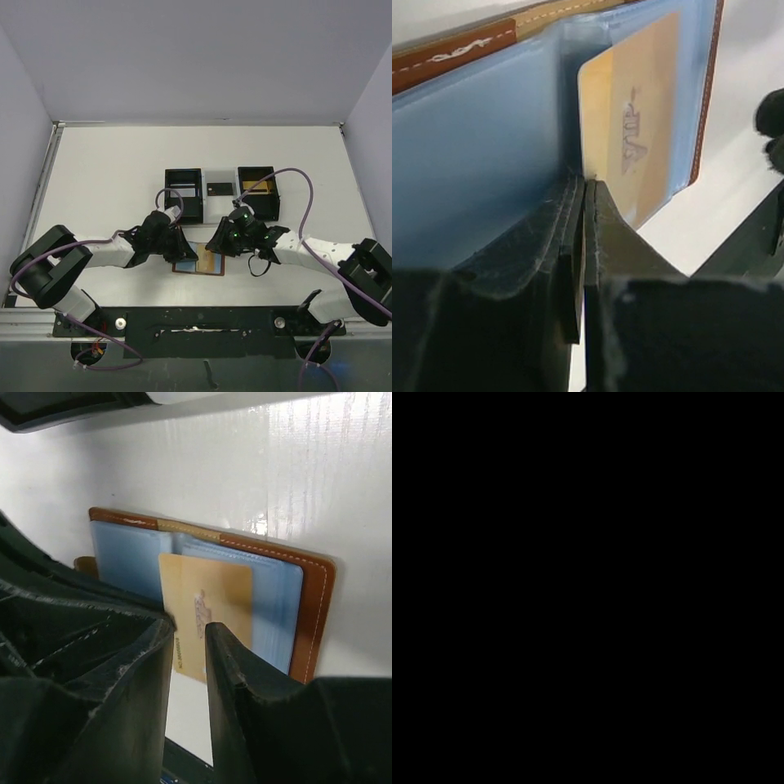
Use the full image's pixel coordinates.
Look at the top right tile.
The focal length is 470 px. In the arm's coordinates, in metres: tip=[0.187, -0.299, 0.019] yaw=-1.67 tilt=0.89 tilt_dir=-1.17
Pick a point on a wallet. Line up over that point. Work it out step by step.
Wallet: at (451, 153)
Going straight down, the gripper lands at: (557, 168)
Offset right in the image ~ -0.041 m
Offset up in the image ~ 0.028 m
Image right, in the arm's axes = (cos(yaw), sin(yaw)) = (cos(-1.67), sin(-1.67)) = (-0.099, -0.995)
Image up, in the arm's axes = (-sin(yaw), cos(yaw)) = (0.995, -0.099)
Move = offset right * image right + offset up * image up = -0.041 * (-0.099, -0.995) + 0.028 * (0.995, -0.099) = (0.032, 0.038) m
New position = tip + move = (0.187, -0.299) + (0.032, 0.038) = (0.219, -0.261) m
Length of the move = sqrt(0.032**2 + 0.038**2) = 0.050 m
Lined up before moving (within 0.02 m)? 0.050 >= 0.02, so no
